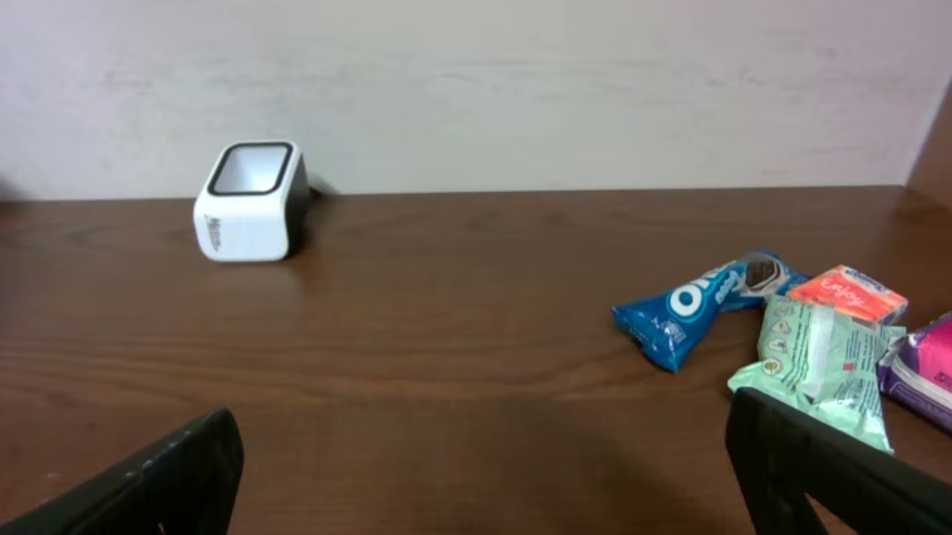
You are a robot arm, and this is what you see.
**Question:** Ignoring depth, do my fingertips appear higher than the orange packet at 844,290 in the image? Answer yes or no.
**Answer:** No.

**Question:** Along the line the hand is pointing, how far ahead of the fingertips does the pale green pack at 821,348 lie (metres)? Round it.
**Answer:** 0.18 metres.

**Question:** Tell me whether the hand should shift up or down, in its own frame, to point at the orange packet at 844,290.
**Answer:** To aim directly at the orange packet at 844,290, the end effector must shift, in its own frame, down.

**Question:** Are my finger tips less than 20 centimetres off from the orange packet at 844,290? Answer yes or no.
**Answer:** No

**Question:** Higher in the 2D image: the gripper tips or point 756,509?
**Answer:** The gripper tips are higher in the 2D image.

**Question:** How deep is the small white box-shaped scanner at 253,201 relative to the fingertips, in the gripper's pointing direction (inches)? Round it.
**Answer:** 14 inches from the fingertips.

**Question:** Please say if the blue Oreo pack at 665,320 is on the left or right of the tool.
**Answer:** That's right.

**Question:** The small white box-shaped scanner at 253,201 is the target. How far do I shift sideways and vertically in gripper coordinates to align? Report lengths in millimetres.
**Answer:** Move the gripper 208 millimetres to the left and 62 millimetres down.

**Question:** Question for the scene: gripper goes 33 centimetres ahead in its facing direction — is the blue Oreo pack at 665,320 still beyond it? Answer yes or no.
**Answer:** No

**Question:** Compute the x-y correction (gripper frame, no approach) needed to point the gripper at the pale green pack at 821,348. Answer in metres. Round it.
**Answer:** Aligning the claw with the pale green pack at 821,348 in the gripper's own frame takes 0.22 metres to the right and 0.10 metres down.

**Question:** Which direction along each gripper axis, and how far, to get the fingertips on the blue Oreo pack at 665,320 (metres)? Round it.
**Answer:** In the gripper frame, the offset from the fingertips to the blue Oreo pack at 665,320 is 0.14 metres to the right, 0.11 metres down and 0.22 metres forward.

